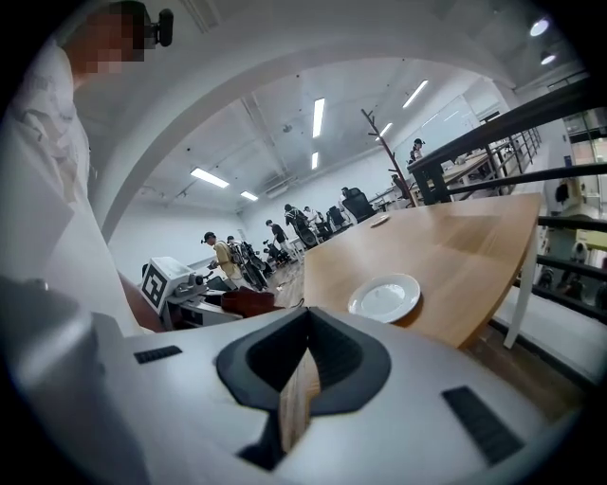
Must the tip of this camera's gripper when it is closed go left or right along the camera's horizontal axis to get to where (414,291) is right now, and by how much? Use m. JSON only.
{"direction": "right", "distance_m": 0.214}

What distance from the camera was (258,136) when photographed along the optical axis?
9.336 feet

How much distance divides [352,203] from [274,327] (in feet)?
8.377

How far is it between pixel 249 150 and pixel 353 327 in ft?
13.327

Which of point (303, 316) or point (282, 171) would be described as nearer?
point (303, 316)

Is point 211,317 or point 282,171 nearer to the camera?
point 211,317

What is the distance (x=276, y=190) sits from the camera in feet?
16.817

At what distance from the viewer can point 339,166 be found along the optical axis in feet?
16.219

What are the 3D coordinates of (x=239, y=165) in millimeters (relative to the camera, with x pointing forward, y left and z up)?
(3387, 1763, 2017)

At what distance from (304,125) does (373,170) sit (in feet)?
10.031

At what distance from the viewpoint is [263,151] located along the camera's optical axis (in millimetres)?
3411

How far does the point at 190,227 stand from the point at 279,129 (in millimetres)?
3339

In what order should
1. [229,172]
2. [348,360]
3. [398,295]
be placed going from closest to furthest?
[348,360] → [398,295] → [229,172]

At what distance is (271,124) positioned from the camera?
8.901ft

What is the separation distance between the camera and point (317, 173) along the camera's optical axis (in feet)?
16.476

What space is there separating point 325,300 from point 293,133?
167.80 inches

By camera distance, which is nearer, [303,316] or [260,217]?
[303,316]

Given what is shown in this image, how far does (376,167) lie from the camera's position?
4.808 metres

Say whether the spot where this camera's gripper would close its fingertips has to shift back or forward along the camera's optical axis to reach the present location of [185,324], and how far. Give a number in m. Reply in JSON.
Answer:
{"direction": "forward", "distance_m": 0.061}

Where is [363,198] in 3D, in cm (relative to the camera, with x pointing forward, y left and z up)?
(241.1, -104.2, 75.5)

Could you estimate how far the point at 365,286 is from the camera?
33.9 centimetres

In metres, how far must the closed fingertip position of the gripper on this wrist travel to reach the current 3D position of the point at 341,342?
0.045

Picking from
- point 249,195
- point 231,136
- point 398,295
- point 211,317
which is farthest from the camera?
point 249,195

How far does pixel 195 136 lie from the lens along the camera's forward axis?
1.878 meters

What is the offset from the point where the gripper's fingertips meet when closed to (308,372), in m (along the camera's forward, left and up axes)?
(0.084, -0.012, -0.170)

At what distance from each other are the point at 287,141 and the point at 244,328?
451.2cm

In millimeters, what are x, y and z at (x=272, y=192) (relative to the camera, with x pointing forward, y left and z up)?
(5134, 1221, 1787)
